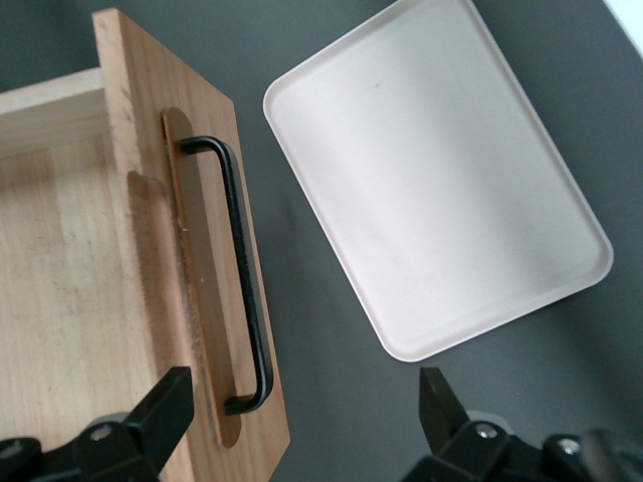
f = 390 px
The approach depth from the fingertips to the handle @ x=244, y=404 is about 69 mm.
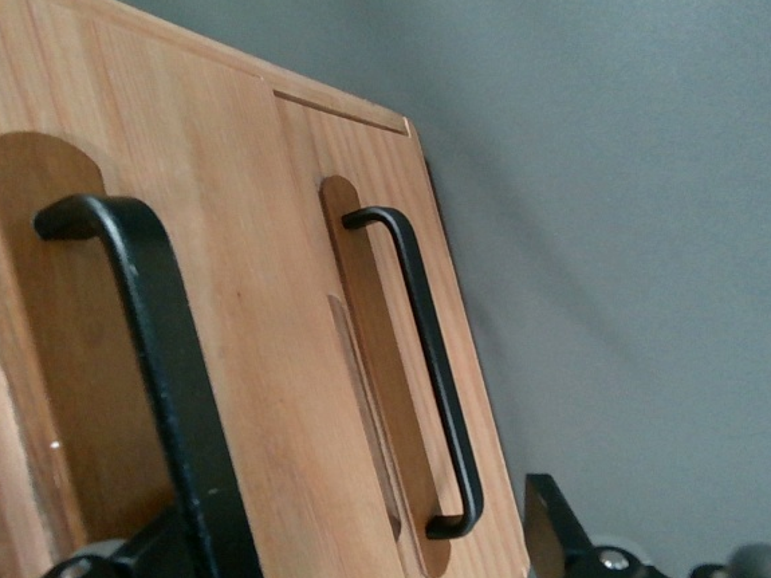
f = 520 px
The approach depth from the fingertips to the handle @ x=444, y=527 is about 78 mm.
